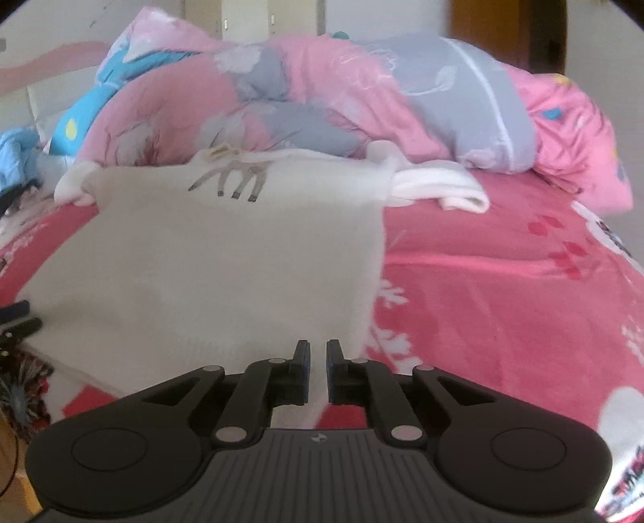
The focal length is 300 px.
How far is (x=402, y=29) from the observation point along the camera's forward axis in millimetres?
1691

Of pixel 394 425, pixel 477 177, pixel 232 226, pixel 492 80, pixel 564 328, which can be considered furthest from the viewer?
pixel 477 177

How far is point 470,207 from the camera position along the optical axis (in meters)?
0.391

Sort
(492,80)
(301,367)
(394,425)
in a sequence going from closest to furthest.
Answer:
(394,425)
(301,367)
(492,80)

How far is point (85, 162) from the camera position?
1.439 ft

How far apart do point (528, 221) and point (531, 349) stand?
0.285m

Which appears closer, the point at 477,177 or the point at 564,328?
the point at 564,328

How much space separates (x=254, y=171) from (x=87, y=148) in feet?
1.514

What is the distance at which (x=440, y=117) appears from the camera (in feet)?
1.414

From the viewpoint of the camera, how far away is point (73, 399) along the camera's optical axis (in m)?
0.165

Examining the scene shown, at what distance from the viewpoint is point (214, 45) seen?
568mm

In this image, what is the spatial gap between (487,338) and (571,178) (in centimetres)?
52.5

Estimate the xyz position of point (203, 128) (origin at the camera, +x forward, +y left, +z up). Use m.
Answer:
(0.449, 0.200, 0.255)

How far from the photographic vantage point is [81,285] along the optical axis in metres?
0.252

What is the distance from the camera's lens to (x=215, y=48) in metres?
0.565

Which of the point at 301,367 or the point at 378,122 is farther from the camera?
the point at 378,122

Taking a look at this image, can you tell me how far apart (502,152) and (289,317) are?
20.03 inches

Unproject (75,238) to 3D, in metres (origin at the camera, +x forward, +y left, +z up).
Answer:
(0.323, 0.348, 0.055)

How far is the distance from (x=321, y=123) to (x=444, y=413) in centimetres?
52.1

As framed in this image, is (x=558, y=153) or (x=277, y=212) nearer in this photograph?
(x=277, y=212)

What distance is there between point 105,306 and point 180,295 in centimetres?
8.4

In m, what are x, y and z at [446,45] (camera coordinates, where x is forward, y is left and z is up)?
(0.388, -0.227, 0.415)

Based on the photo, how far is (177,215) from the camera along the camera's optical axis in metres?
0.331
